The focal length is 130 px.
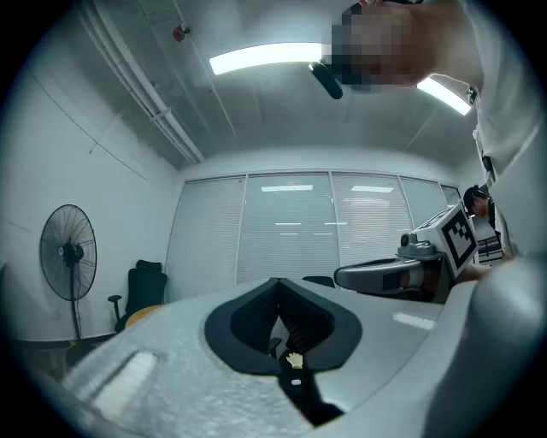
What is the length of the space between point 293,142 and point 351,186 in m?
1.05

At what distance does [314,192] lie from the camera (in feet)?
4.86

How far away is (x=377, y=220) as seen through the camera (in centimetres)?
126.9

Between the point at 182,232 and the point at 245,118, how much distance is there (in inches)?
82.25

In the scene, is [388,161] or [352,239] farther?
[388,161]

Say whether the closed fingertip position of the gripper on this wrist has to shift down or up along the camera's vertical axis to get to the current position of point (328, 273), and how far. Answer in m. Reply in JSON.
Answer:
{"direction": "down", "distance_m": 0.519}

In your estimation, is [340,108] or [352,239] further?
[340,108]

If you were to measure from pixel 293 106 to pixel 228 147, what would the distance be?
1.26 m

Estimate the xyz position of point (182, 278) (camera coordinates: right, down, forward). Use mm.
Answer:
(-1169, 786, 1338)

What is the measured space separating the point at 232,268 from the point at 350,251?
1.29m

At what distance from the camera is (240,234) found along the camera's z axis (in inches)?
56.53

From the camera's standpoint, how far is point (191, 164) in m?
1.93

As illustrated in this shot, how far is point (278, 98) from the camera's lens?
1601 millimetres

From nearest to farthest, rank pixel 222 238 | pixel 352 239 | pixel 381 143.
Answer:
pixel 352 239 < pixel 222 238 < pixel 381 143

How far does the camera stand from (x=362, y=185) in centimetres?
142.8

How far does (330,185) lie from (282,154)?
792 mm

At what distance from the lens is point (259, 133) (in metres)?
1.94

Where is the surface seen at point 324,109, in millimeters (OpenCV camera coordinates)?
(811, -1750, 1682)

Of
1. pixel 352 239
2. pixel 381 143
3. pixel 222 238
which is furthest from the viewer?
pixel 381 143

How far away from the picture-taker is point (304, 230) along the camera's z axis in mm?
1357

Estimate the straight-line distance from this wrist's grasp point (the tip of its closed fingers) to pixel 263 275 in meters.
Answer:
1.29

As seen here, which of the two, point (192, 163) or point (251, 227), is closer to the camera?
point (251, 227)

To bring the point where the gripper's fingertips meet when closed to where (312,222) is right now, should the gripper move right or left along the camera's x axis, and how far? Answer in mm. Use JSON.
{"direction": "right", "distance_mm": 402}

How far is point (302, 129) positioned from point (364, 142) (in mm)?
1034

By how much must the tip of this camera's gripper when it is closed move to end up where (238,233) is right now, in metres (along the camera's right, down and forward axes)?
(-0.420, 0.147, 1.330)

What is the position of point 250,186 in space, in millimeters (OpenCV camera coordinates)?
(-309, -383, 1626)

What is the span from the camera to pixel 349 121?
1797 millimetres
